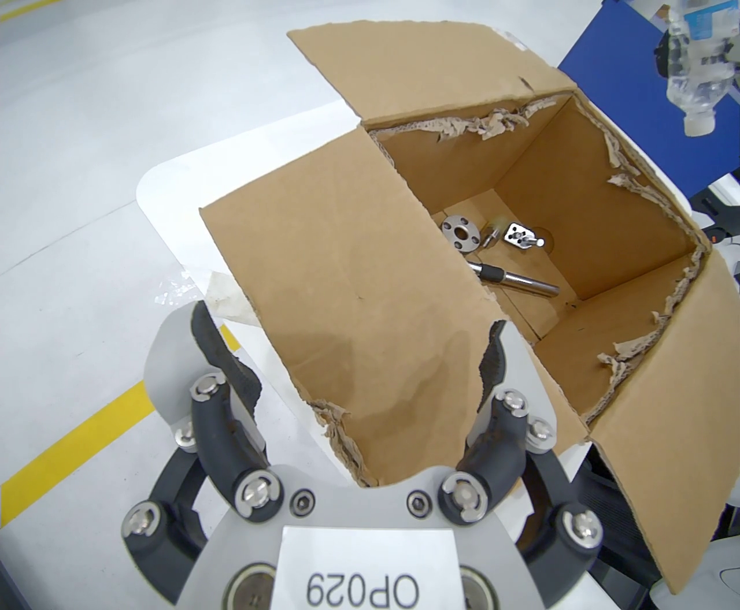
How much distance separates the camera from point (314,235)? Roughly is fine. Answer in a sentence.

The scene depth at point (314,235) is 16 cm.

How much is the distance from point (514,245) to point (420,89)? Roughly is fine. Answer in a sentence.

Going straight from point (514,245) to point (420,89) covers 26 cm.

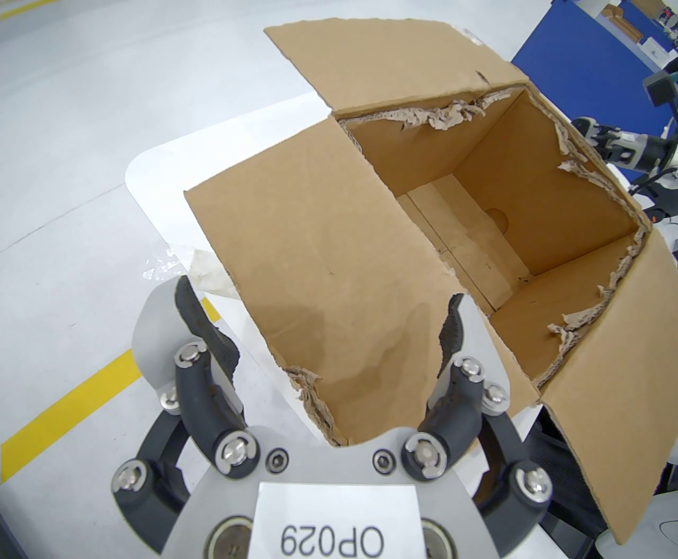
How much distance separates the camera from point (541,32)? Roughly is fine. Answer in a sentence.

The scene depth at point (541,32) is 76 cm.

How much is the distance from point (148,368) to point (540,271)? Roughly is fine. Answer in a sentence.

Going straight from point (148,368) to point (540,271) covers 48 cm.

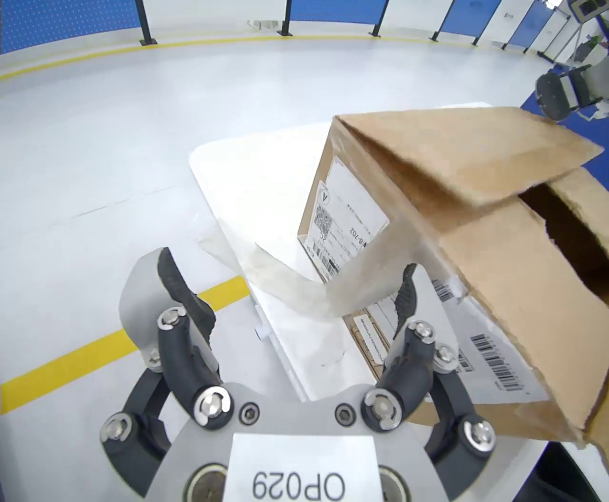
How much distance separates the camera from point (69,142)? Roughly is fine. Answer in a sentence.

The scene depth at point (69,142) is 118 cm.

How much is the distance from point (70,188) to point (66,169)? Roughly is fine. Answer in a sentence.

Going straight from point (70,188) to point (66,169) covers 15 cm.

